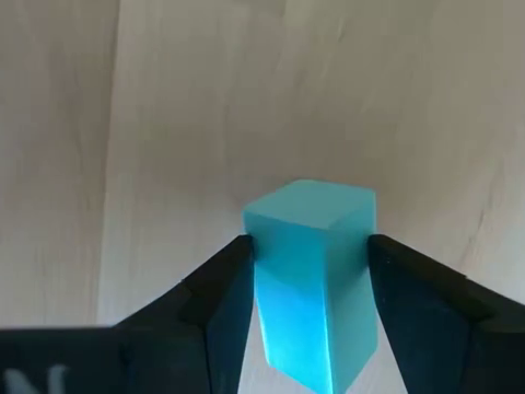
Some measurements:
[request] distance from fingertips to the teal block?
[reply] 1.9 cm.
